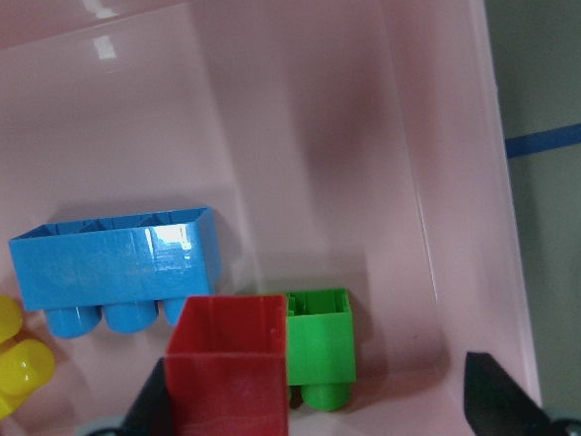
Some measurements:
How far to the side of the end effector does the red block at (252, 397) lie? 0.9 in left
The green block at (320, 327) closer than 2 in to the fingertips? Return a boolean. false
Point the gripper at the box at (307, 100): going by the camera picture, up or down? up
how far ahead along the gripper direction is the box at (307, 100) approximately 3.5 in
